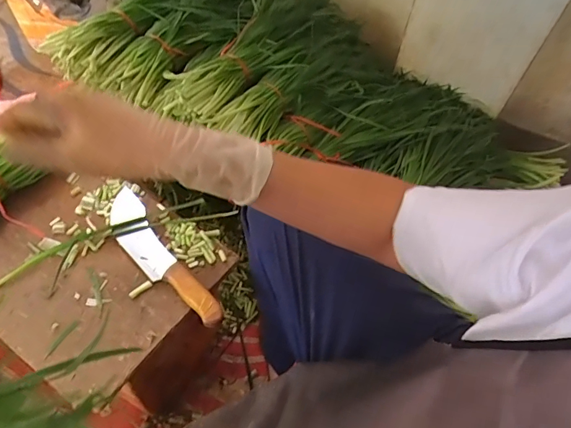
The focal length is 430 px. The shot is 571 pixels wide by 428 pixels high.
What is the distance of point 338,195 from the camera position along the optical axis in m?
0.386

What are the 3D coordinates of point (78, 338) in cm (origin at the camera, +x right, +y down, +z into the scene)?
(-29.2, 17.5, 60.3)

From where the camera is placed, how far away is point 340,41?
3.108 feet

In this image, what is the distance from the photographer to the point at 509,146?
1.074 metres

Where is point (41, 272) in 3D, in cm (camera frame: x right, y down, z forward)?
(-37.3, 8.9, 65.2)

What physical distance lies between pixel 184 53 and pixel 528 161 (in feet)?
2.841

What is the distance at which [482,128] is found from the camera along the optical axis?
39.70 inches

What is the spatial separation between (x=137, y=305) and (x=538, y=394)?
537 millimetres

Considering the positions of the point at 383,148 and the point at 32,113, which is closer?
the point at 32,113

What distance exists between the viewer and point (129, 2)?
860 millimetres

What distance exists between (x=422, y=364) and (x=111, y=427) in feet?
2.390

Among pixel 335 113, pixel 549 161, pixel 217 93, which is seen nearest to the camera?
pixel 217 93

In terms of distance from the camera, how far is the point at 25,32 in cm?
138.4

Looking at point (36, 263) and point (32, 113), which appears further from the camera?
point (36, 263)

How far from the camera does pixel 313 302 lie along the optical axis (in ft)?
1.754

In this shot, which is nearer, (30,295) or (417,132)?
(30,295)

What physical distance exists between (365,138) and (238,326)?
0.505 m

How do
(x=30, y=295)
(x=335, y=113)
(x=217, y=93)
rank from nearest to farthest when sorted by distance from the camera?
(x=30, y=295) < (x=217, y=93) < (x=335, y=113)

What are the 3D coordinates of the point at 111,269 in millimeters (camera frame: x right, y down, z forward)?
(-267, 85, 657)

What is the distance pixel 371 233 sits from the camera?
1.335ft

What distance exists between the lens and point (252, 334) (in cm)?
95.4

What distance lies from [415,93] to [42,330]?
2.912 feet

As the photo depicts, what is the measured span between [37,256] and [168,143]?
1.530 feet
